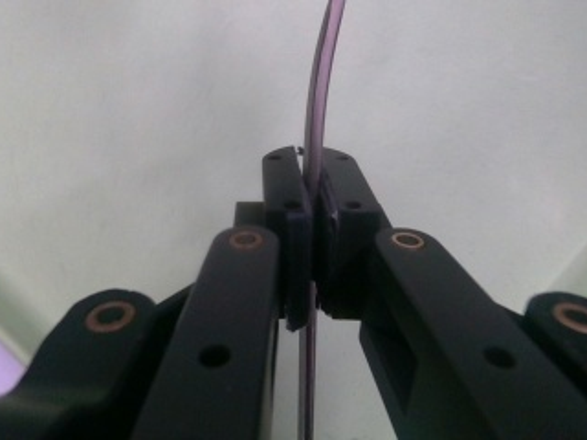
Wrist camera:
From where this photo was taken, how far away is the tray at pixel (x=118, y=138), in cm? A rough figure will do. 12
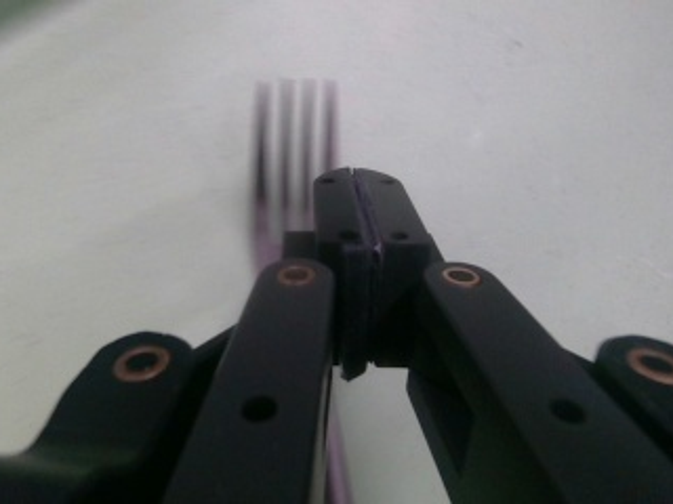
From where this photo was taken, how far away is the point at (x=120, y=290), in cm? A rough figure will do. 11
